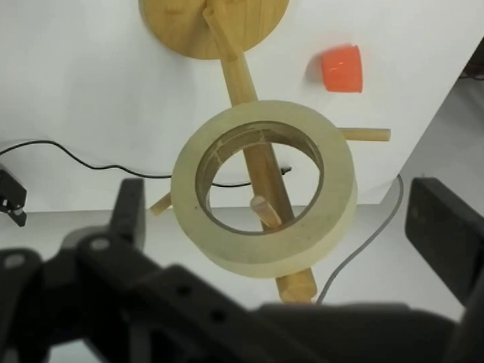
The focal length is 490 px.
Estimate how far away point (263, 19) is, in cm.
54.4
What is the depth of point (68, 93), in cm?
62.0
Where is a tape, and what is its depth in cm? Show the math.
Location: (268, 254)
Opposite edges: (173, 208), (353, 171)
Apparent size = sqrt((353 - 173)**2 + (208 - 171)**2) = 184 px
True size ~ 10.7 cm
Distance from the camera = focal length * true size / apparent size = 490 * 10.7 / 184 = 28.5 cm
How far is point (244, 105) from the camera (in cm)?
33.1
